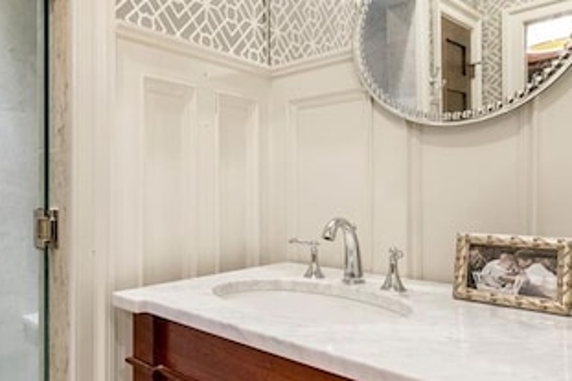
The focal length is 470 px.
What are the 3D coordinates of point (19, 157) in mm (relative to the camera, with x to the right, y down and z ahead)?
(-841, -104, 1317)

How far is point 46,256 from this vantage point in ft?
3.57

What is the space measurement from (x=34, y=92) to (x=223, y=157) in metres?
0.59

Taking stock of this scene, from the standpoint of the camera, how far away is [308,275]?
132cm

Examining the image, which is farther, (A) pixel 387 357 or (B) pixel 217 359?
(B) pixel 217 359

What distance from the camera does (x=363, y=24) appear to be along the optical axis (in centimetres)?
141

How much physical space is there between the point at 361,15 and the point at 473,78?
0.36 metres

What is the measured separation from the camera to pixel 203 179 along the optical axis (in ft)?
4.44

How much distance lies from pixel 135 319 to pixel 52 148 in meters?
0.48

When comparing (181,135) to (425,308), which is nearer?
(425,308)

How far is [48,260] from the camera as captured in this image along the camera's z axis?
109cm

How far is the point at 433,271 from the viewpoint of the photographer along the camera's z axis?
4.31 ft

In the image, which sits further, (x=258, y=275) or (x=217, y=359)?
(x=258, y=275)

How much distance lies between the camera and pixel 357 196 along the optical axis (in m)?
1.42

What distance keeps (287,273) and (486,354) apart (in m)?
0.69

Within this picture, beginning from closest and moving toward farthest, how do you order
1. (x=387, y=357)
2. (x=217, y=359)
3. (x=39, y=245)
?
(x=387, y=357)
(x=217, y=359)
(x=39, y=245)

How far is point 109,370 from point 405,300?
708 millimetres

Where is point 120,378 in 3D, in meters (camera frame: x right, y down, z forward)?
(-0.42, 0.47, 1.11)

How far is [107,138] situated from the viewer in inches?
42.1

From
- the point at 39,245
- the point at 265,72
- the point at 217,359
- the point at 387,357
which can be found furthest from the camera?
the point at 265,72

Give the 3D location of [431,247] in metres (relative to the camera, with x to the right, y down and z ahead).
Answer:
(0.34, 0.14, 1.31)

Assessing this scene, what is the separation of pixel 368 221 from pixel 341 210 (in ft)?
0.29

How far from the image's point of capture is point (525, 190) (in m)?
1.20
